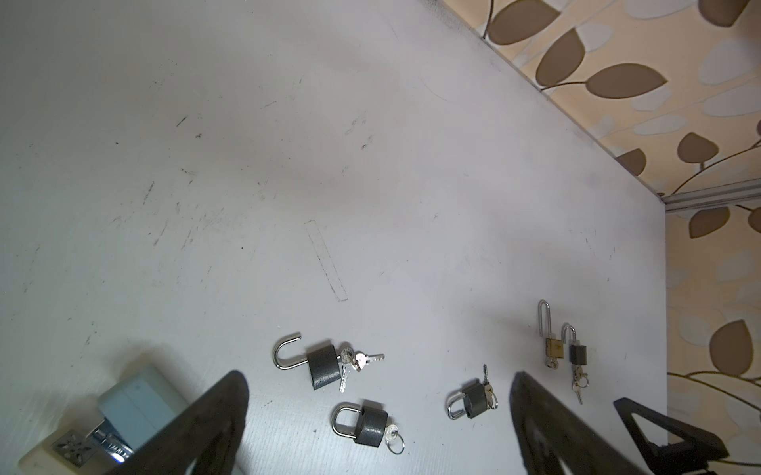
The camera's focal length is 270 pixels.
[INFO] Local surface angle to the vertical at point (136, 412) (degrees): 84°
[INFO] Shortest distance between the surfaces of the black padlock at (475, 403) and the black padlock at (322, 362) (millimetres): 169 mm
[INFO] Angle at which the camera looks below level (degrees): 63°
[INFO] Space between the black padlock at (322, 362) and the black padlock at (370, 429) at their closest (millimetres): 42 mm
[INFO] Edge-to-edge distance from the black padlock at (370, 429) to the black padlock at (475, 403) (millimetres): 112 mm
